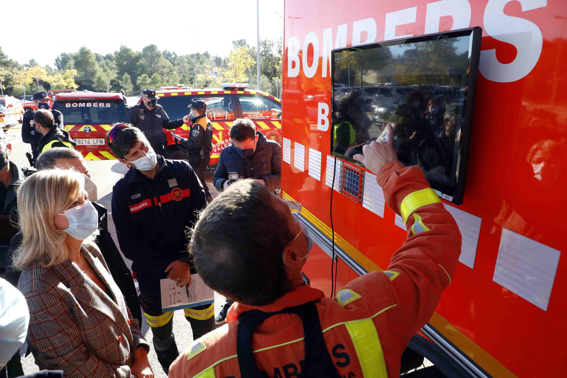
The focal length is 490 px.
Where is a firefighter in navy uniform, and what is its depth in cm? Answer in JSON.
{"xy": [157, 231], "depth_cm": 254.2}
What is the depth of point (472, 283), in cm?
170.6
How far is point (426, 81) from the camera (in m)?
1.767
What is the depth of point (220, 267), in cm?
134.2
